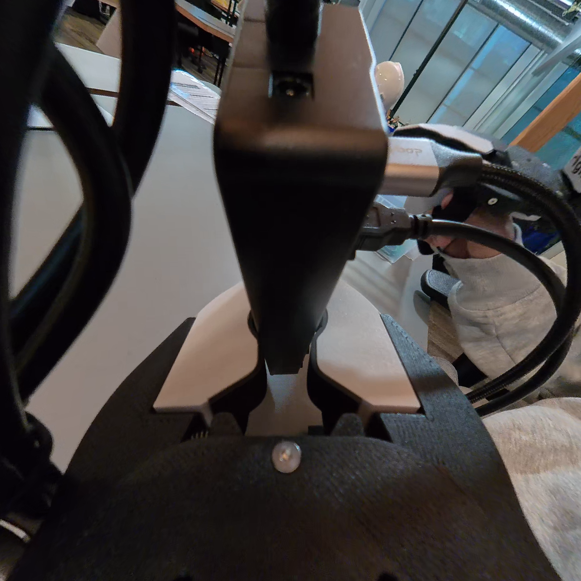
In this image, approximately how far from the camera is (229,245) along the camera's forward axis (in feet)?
0.88

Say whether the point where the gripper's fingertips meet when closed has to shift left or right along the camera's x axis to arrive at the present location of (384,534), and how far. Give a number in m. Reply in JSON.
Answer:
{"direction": "right", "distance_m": 0.017}

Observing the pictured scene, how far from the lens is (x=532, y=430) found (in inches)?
8.30

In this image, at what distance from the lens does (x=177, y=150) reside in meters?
0.36

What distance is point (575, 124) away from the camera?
4.22m

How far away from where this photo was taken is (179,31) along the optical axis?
187.1 centimetres

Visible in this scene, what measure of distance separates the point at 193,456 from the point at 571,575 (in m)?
0.26

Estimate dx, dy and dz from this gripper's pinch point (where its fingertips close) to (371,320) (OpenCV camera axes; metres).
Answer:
(0.032, 0.021, -0.053)

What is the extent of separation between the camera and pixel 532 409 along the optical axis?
22.6cm

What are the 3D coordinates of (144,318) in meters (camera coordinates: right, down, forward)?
(-0.105, 0.020, 0.175)

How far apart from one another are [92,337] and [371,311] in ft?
0.55

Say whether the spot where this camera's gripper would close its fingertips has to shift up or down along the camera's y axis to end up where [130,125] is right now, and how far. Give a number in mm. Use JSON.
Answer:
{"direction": "up", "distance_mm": 20}

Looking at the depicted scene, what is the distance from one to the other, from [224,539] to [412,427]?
4.5cm

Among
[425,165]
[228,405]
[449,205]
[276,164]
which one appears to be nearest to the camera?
[276,164]

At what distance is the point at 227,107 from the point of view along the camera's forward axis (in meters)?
0.04

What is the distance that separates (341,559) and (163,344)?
2.78 inches

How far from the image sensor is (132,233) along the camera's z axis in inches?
8.66

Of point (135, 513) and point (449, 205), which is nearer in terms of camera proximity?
point (135, 513)

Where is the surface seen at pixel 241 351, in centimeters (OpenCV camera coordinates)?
(-1.6, 2.0, 7.9)

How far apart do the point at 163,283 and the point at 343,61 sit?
19.9 cm

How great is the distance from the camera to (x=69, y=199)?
0.21 metres

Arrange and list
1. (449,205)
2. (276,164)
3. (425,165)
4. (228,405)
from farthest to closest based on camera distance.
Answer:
(449,205), (425,165), (228,405), (276,164)

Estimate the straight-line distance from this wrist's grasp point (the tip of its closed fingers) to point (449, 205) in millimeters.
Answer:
177

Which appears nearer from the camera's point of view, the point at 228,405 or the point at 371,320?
the point at 228,405

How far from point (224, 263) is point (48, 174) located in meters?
0.17

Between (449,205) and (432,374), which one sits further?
(449,205)

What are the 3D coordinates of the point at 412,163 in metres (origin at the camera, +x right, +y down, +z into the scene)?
(0.046, -0.048, 0.092)
